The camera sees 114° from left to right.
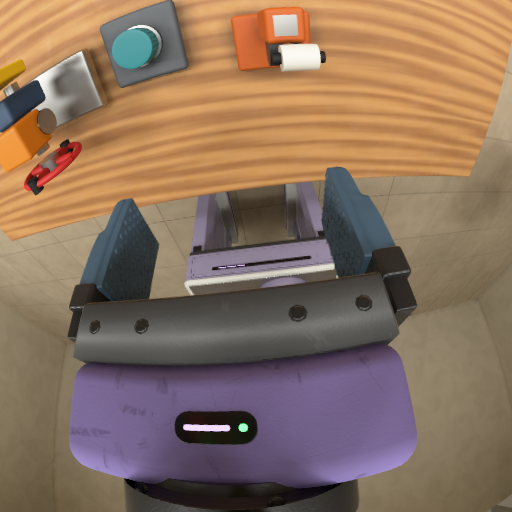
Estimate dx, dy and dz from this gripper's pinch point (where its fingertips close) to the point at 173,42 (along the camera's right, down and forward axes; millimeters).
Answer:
(-156, -412, 250)

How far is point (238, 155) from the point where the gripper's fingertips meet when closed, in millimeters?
594

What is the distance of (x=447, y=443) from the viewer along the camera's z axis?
259.9 centimetres

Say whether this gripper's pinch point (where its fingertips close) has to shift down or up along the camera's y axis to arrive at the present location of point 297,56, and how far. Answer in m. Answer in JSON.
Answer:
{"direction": "up", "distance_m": 0.203}

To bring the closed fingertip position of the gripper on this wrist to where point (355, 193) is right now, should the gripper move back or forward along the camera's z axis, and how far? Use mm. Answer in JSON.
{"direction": "back", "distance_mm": 31}

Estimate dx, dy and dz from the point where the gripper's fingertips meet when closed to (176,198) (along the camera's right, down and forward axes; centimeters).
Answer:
(-23.7, -15.7, 64.0)

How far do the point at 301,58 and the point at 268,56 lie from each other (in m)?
0.151

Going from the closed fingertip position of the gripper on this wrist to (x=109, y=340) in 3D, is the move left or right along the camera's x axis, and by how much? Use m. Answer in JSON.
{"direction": "left", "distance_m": 0.030}

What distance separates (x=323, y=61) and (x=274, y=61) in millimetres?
60

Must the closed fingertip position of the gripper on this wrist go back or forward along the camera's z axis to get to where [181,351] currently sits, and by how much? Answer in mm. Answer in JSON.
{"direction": "back", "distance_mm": 68}

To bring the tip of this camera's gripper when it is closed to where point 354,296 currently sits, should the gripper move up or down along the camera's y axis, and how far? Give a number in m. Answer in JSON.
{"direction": "down", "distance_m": 0.035}

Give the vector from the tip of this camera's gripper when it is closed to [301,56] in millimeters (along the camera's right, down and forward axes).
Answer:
(64, -204, 100)

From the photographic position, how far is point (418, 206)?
6.335 feet

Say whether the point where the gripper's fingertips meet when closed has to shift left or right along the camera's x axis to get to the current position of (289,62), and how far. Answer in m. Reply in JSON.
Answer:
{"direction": "right", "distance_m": 0.051}

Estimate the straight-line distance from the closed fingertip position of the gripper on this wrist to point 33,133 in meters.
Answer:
0.504

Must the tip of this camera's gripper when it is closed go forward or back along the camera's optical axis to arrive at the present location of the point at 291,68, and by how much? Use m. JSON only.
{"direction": "forward", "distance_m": 0.116}

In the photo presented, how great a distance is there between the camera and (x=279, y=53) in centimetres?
23.6

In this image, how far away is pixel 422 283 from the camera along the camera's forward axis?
3120 mm

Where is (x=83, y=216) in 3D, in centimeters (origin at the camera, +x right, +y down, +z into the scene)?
(-62.5, -14.3, 77.9)

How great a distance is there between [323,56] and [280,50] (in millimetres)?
52
